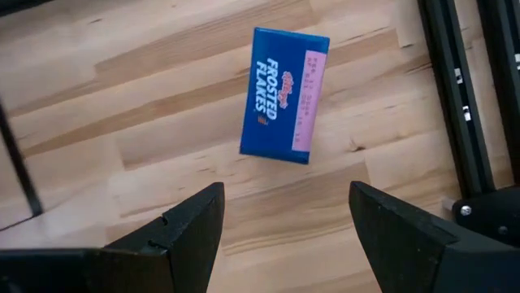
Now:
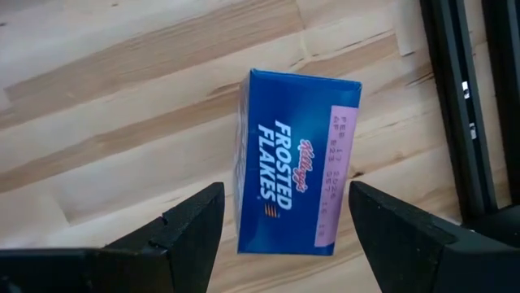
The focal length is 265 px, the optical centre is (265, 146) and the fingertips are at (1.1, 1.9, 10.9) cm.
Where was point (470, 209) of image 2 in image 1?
[468, 189]
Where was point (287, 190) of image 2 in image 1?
[274, 106]
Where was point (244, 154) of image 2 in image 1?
[248, 84]
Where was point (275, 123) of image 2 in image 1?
[267, 60]
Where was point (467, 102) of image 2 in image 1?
[460, 86]
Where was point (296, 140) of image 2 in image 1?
[281, 71]
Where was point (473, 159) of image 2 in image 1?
[467, 140]
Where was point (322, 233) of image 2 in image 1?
[298, 140]
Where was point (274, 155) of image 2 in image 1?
[265, 80]
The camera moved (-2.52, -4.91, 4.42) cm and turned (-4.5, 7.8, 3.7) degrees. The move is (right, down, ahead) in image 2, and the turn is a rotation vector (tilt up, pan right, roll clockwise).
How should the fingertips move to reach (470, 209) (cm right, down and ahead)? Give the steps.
Match in image 1: (468, 189)
Lens distortion: small
With the camera's turn undone = (468, 189) rotated by (4.5, -7.8, -3.7) degrees = (416, 154)
Disparity in y = 154 − 209 = -55 px
Pixels from centre = 154 − 146 = 8 px
Depth = (focal length × move down − pixels from centre × move ahead) ÷ disparity = (265 × (-4.91) − 8 × 4.42) ÷ (-55) = (-1301.15 − 35.36) ÷ (-55) = -1336.51 ÷ (-55) = 24.3 cm
Right of the camera ≈ 19.0 cm
Down from the camera ≈ 5.8 cm
From the fingertips = (right, down, depth) − fingertips = (19.0, 5.8, 24.3) − (1.1, 1.9, 10.9) = (17.9, 3.9, 13.4) cm
Between the fingers? no
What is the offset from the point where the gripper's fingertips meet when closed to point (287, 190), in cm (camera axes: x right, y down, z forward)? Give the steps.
Match in image 1: (274, 106)
Lens distortion: small
With the camera's turn undone = (274, 106) rotated by (4.5, -7.8, -3.7) degrees = (234, 85)
Disparity in y = 85 − 190 = -105 px
Pixels from centre = 85 − 146 = -61 px
Depth = (focal length × move down − pixels from centre × move ahead) ÷ disparity = (265 × (-4.91) − (-61) × 4.42) ÷ (-105) = (-1301.15 − (-269.62)) ÷ (-105) = -1031.53 ÷ (-105) = 9.8 cm
Right of the camera = (x − centre x) × depth ÷ focal length = (287 − 265) × 9.8 ÷ 265 = 0.8 cm
Down from the camera = (y − centre y) × depth ÷ focal length = (190 − 146) × 9.8 ÷ 265 = 1.6 cm
From the fingertips = (right, down, depth) − fingertips = (0.8, 1.6, 9.8) − (1.1, 1.9, 10.9) = (-0.3, -0.3, -1.1) cm
Between the fingers? yes
